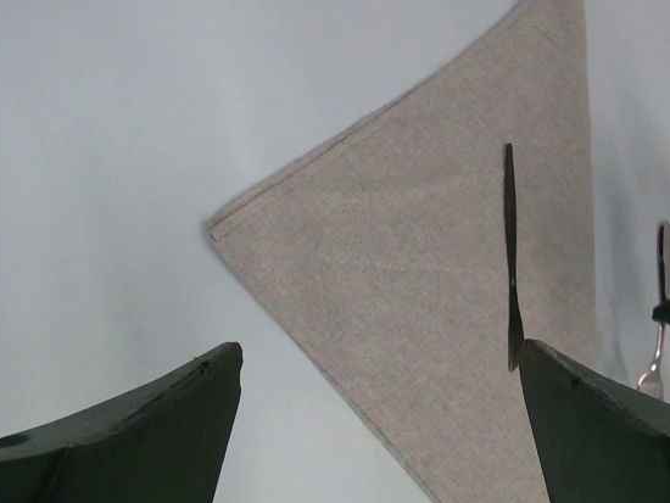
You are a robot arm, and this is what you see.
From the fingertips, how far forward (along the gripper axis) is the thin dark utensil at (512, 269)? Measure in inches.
8.5
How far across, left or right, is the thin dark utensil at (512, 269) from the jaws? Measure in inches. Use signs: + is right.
4.7
